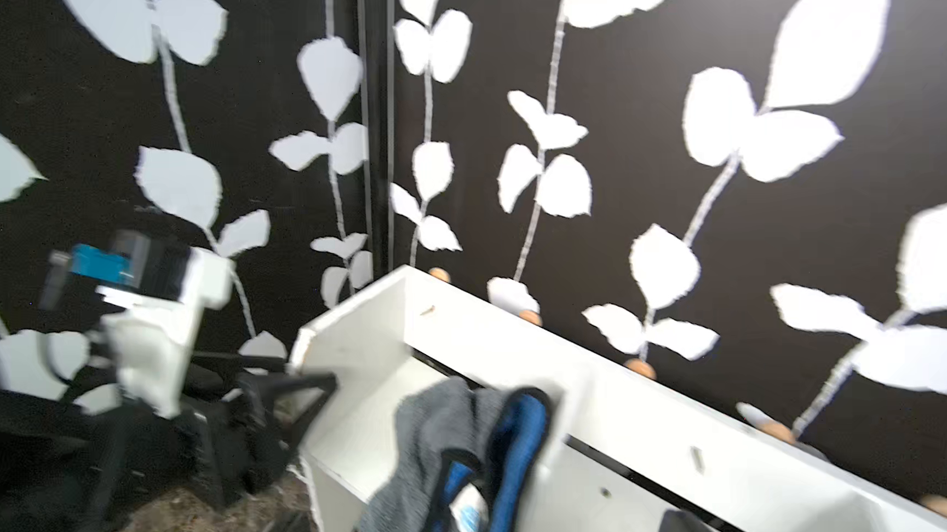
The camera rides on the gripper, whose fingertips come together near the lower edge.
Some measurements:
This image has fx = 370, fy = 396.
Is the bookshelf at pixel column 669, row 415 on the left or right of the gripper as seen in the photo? Right.
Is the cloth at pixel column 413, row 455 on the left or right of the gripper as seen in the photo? Left.
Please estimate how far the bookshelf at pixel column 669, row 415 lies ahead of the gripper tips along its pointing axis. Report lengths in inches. Approx. 6.3 in.
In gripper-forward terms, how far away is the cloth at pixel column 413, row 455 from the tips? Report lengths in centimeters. Approx. 14.3 cm.
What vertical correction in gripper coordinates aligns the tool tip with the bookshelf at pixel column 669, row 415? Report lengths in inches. 4.0 in down.
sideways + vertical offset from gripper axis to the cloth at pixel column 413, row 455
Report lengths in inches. 2.0 in left, 4.9 in down.
